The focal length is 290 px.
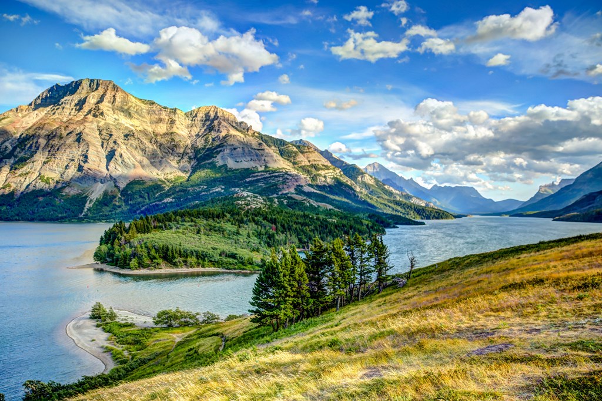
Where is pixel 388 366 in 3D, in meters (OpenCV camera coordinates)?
(4.70, 8.96, 15.67)

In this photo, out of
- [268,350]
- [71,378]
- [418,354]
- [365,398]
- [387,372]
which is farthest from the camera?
[71,378]

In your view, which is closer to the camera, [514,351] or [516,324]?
[514,351]

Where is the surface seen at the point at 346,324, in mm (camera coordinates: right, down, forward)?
(5228, 14301, 33375)

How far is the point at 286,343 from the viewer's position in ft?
98.2

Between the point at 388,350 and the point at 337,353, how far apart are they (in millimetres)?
3780

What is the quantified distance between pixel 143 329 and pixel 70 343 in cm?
1554

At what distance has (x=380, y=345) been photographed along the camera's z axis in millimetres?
21188

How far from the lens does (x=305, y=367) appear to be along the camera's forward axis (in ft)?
57.0

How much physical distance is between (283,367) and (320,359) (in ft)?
9.08

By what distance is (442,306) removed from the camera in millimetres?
31250

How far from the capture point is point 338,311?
57125 millimetres

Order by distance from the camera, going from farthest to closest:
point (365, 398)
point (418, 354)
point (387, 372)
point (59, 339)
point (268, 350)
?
point (59, 339) → point (268, 350) → point (418, 354) → point (387, 372) → point (365, 398)

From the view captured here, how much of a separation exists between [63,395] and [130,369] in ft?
49.9

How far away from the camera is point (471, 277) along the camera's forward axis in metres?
49.7

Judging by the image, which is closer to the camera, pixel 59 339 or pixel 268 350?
pixel 268 350

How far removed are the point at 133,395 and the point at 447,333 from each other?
811 inches

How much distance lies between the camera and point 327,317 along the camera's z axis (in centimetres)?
4962

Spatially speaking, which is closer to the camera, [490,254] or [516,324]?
[516,324]

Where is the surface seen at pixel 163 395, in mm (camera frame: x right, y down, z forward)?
(-7127, 10134, 15102)

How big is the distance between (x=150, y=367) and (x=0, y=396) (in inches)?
803

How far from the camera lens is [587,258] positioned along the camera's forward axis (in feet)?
118

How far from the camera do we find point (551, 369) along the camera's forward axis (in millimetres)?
11414
